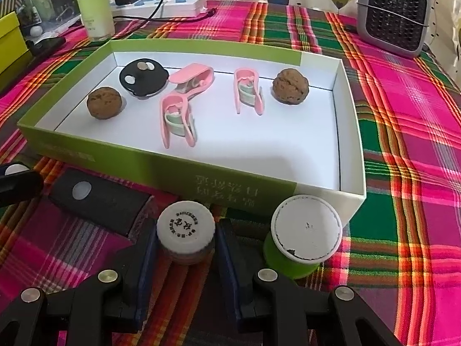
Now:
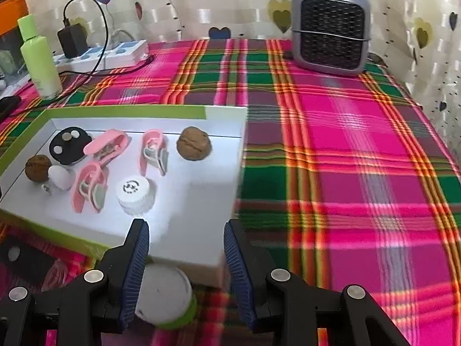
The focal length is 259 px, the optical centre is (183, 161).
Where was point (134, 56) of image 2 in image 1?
[195, 7]
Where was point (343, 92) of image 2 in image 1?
[404, 69]
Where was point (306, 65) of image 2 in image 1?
[369, 39]
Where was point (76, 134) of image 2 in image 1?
[150, 66]
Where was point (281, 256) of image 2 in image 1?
[387, 201]
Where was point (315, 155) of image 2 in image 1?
[395, 117]
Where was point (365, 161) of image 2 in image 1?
[435, 131]
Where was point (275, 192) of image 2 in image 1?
[370, 143]
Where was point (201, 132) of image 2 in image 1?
[301, 75]
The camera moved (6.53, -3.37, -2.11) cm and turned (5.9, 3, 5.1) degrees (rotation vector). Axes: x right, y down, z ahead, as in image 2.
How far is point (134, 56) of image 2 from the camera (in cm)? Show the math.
Match in image 1: (195, 7)
Lens distortion: too large to triangulate
Depth by eye ≈ 42.2 cm
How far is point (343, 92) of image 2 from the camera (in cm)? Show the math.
Match in image 1: (404, 69)
Lens distortion: too large to triangulate
Depth by eye ≈ 28.6 cm
